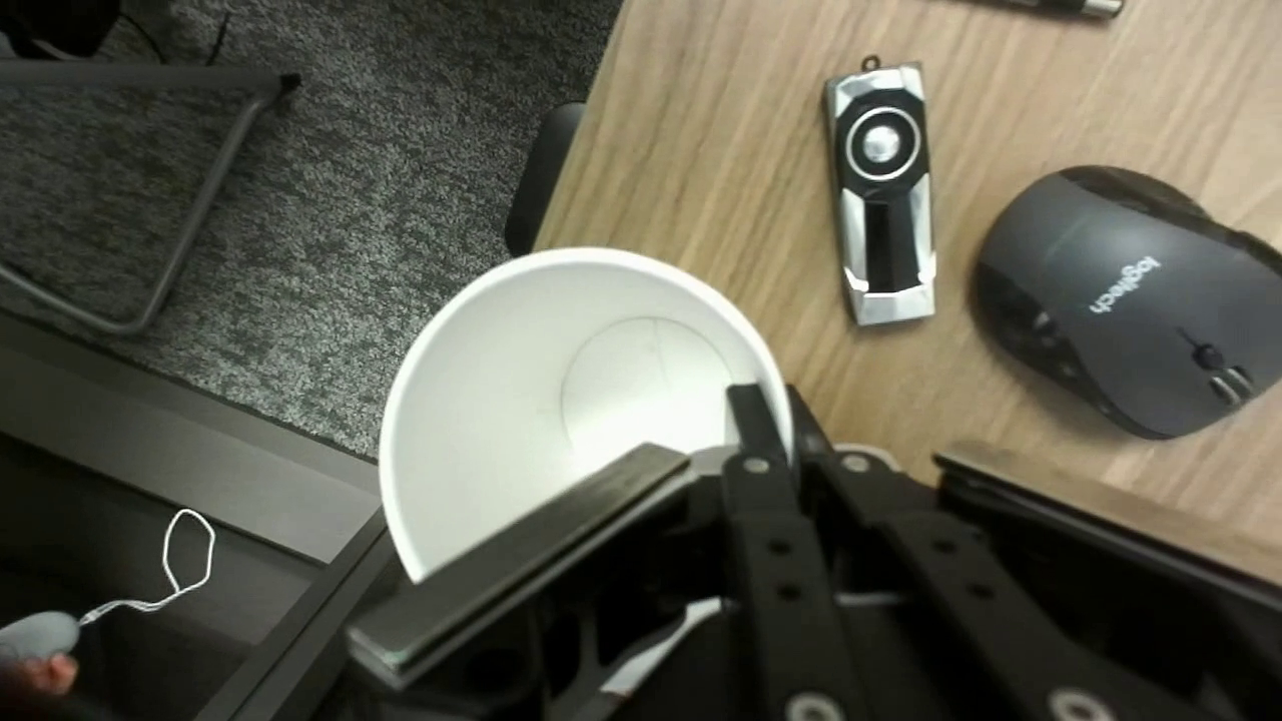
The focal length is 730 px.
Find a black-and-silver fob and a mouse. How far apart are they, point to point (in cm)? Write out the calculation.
Black-and-silver fob: pixel (886, 230), depth ≈ 23.7 cm
Mouse: pixel (1132, 301), depth ≈ 21.0 cm
Offset in the image plane ≈ 6.6 cm
Depth offset = 23.7 − 21.0 = 2.7 cm
Straight-line distance = √(offset in the image plane² + depth offset²) = √(6.6² + 2.7²) = 7.1 cm
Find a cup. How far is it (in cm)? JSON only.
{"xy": [481, 391], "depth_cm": 19.6}
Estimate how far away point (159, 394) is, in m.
1.078
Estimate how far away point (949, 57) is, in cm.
23.2
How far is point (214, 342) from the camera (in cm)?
108.2
